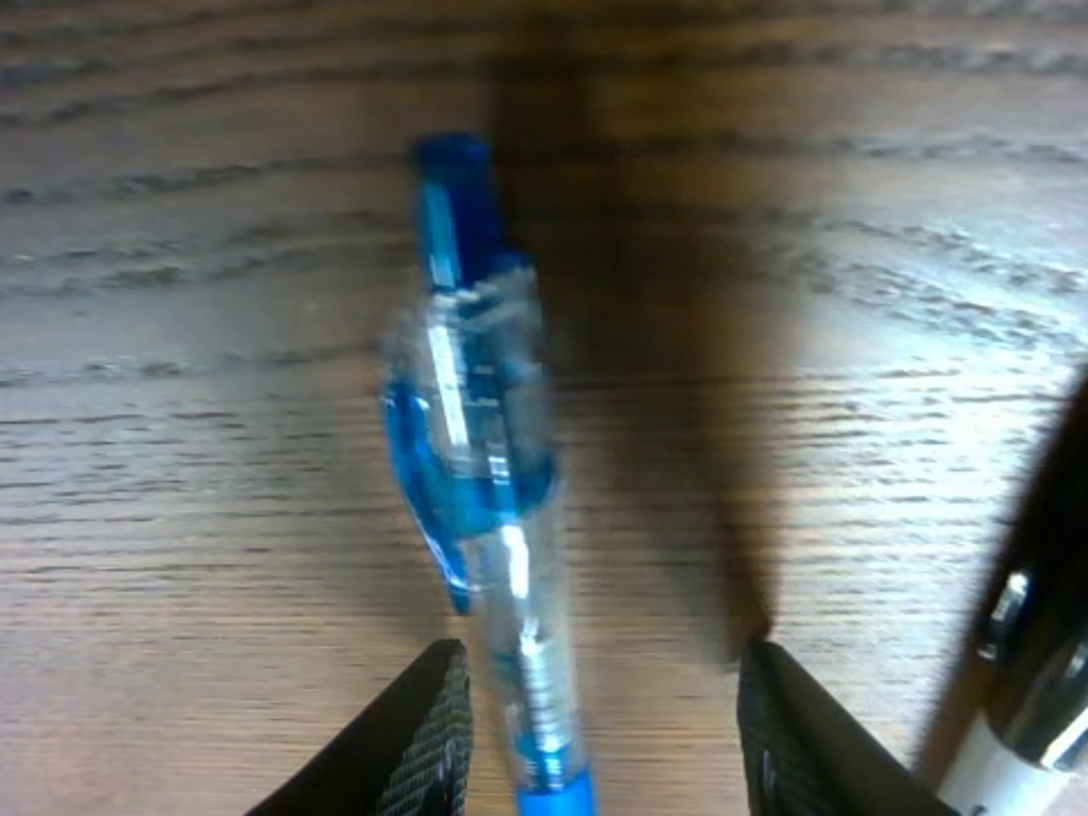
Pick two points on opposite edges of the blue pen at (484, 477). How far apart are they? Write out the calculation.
Physical size ~ 1.6 cm
Opposite edges: (405, 487), (556, 469)
Size in pixels = sqrt((556 - 405)**2 + (487 - 469)**2) = 152 px
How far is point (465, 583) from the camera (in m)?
0.087
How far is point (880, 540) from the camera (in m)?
0.084
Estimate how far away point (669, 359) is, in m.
0.071
